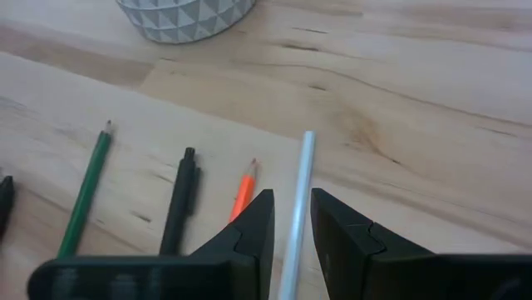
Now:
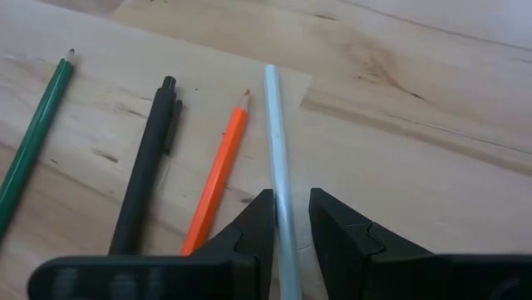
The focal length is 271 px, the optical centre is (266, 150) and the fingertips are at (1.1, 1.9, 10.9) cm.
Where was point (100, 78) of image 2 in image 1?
[133, 146]
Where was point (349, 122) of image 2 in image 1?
[338, 185]
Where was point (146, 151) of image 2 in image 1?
[175, 210]
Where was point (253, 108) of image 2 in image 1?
[258, 175]
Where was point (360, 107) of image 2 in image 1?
[347, 171]
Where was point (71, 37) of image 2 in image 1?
[107, 108]
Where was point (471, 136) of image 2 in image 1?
[440, 198]
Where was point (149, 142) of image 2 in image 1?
[176, 202]
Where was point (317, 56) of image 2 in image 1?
[311, 124]
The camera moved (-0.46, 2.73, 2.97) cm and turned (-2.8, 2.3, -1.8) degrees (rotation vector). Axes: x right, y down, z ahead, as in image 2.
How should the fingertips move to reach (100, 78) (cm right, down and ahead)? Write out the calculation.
Same point in image 1: (133, 146)
Lens distortion: small
Corrected for the turn = (133, 146) rotated by (2.8, -2.3, 1.8) degrees = (119, 128)
Shift in y = 128 − 78 = 50 px
Pixels from centre = 128 − 150 = -22 px
Depth = (focal length × move down − pixels from centre × move ahead) / shift = (271 × 2.73 − (-22) × 2.97) / 50 = (739.83 − (-65.34)) / 50 = 805.17 / 50 = 16.1 cm
Right of the camera = (x − centre x) × depth / focal length = (100 − 266) × 16.1 / 271 = -9.9 cm
Down from the camera = (y − centre y) × depth / focal length = (78 − 150) × 16.1 / 271 = -4.3 cm
Offset = (right, down, depth) − fingertips = (-9.9, -4.3, 16.1) − (1.1, 1.9, 10.9) = (-11.0, -6.2, 5.2) cm
Would closing now pinch that exact spot? no
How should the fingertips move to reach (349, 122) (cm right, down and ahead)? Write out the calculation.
Same point in image 1: (338, 185)
Lens distortion: small
Corrected for the turn = (338, 185) rotated by (2.8, -2.3, 1.8) degrees = (325, 173)
Shift in y = 173 − 122 = 51 px
Pixels from centre = 173 − 150 = 23 px
Depth = (focal length × move down − pixels from centre × move ahead) / shift = (271 × 2.73 − 23 × 2.97) / 51 = (739.83 − 68.31) / 51 = 671.52 / 51 = 13.2 cm
Right of the camera = (x − centre x) × depth / focal length = (349 − 266) × 13.2 / 271 = 4.0 cm
Down from the camera = (y − centre y) × depth / focal length = (122 − 150) × 13.2 / 271 = -1.4 cm
Offset = (right, down, depth) − fingertips = (4.0, -1.4, 13.2) − (1.1, 1.9, 10.9) = (2.9, -3.3, 2.3) cm
Would closing now pinch that exact spot? no
